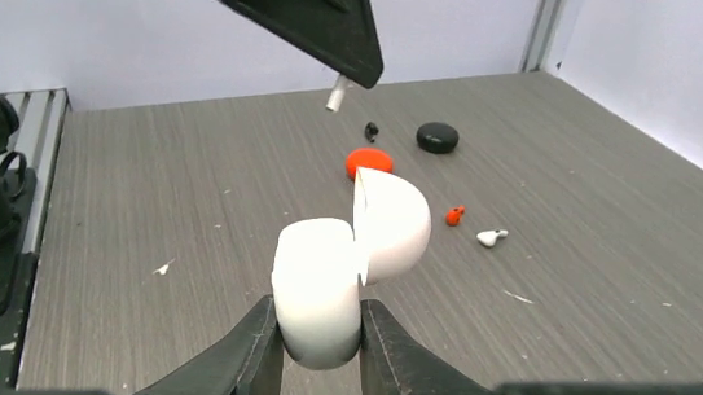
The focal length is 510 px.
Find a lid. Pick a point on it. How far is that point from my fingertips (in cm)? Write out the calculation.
Where the fingertips would meet: at (321, 307), depth ≈ 14.9 cm
Lid: at (389, 228), depth ≈ 11.9 cm
Ahead = object depth − fingertip depth = 11.9 − 14.9 = -3.0 cm
Right of the fingertips ≈ 1.6 cm
Down from the fingertips ≈ -2.2 cm
Distance = √(ahead² + right² + down²) = √((-3.0)² + 1.6² + (-2.2)²) = 4.0 cm
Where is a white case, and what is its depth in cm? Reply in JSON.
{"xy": [315, 270], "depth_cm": 11.7}
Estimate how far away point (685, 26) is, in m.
0.602
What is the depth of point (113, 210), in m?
0.477
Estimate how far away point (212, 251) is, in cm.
43.9
